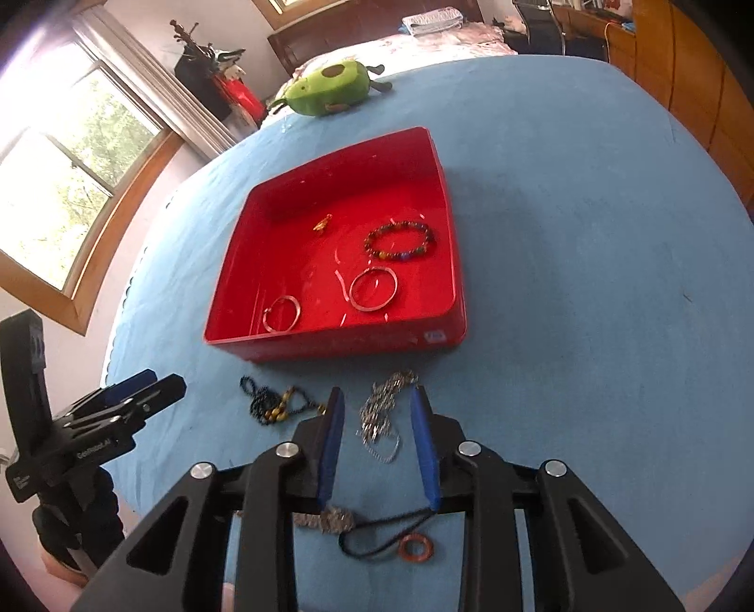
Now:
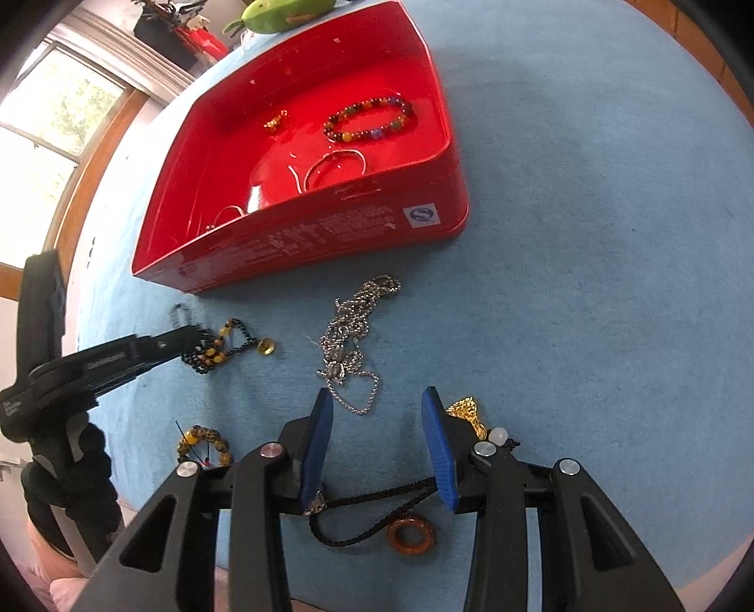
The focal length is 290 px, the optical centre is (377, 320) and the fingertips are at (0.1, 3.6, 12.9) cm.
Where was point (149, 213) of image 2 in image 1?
[217, 294]
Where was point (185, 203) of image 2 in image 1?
[245, 287]
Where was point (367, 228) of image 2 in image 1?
[396, 340]
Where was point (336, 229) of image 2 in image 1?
[374, 338]
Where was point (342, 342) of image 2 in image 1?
[376, 413]
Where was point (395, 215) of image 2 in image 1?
[417, 335]
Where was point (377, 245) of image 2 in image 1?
[403, 348]
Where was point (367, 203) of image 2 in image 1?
[397, 328]
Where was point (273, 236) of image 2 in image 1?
[326, 340]
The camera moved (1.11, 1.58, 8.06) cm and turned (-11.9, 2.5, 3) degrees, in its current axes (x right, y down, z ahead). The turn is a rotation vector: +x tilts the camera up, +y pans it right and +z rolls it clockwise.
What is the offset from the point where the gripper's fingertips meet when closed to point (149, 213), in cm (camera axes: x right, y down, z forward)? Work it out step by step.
Same point in image 1: (217, 294)
Lens distortion: too large to triangulate
Estimated depth: about 18.2 cm
Right of the camera: about -20.1 cm
Down from the camera: about -9.4 cm
Offset = (right, down, depth) - fingertips = (-20.1, -9.4, 18.2) - (0.1, 3.6, 12.9) = (-20.2, -13.0, 5.3) cm
Is that point where the fingertips would close? no
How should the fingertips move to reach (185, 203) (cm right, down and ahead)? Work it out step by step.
Same point in image 1: (245, 287)
Lens distortion: too large to triangulate
Estimated depth: about 22.1 cm
Right of the camera: about -18.9 cm
Down from the camera: about -11.5 cm
Offset = (right, down, depth) - fingertips = (-18.9, -11.5, 22.1) - (0.1, 3.6, 12.9) = (-19.0, -15.1, 9.2) cm
Is that point where the fingertips would close? no
